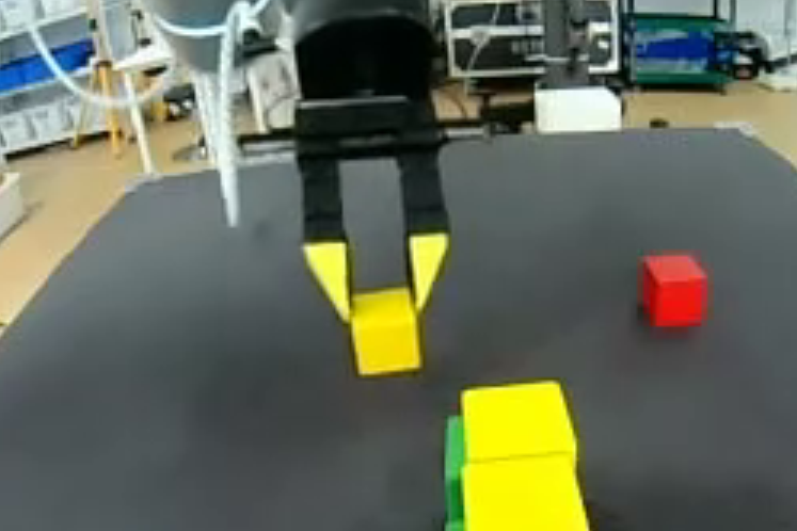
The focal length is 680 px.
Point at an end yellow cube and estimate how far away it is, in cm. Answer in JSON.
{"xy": [507, 417], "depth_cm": 19.3}
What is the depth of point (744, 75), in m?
3.84
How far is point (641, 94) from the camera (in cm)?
365.1
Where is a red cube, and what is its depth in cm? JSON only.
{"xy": [670, 279], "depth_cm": 36.7}
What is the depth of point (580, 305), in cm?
40.5
